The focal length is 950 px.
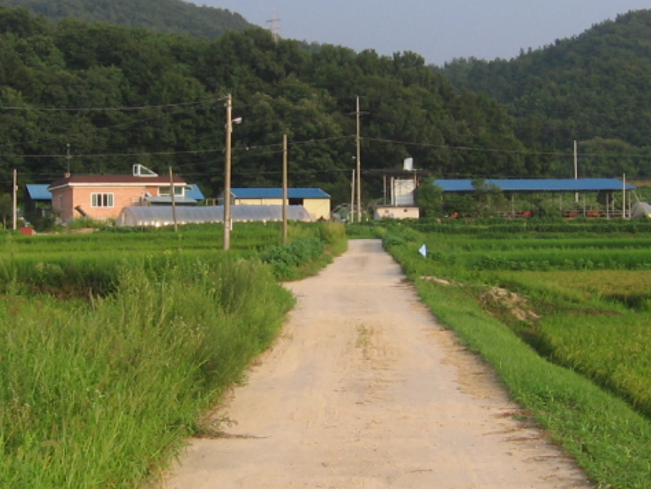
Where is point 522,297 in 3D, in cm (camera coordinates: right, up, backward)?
(506, -135, -2443)

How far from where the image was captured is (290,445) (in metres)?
8.76

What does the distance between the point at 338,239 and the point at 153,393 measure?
38.8 m

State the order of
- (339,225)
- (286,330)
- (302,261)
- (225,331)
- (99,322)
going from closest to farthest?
(99,322)
(225,331)
(286,330)
(302,261)
(339,225)

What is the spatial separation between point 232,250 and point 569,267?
41.1 ft

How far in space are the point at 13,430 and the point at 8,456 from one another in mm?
687

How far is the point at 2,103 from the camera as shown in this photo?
78.4 metres

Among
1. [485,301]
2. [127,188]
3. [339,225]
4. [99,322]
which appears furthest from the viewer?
[127,188]

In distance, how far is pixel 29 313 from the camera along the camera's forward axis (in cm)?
908

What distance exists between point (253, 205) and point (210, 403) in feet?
216

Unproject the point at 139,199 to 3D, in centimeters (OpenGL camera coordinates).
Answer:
(-1396, 339, -7166)

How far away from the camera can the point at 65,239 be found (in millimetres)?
45914

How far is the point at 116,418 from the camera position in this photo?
7.10 metres

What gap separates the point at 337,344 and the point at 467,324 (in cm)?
305

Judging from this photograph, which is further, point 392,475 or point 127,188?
point 127,188

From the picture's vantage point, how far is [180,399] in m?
9.32

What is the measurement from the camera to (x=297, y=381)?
12.3 metres

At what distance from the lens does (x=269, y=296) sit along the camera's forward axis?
57.7 feet

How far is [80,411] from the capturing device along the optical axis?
7.16m

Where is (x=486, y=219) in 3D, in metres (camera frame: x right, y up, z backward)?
(11.57, 1.84, -67.94)

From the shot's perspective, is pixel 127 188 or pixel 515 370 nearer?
pixel 515 370

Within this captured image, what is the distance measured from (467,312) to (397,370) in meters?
7.32

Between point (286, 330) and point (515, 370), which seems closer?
point (515, 370)
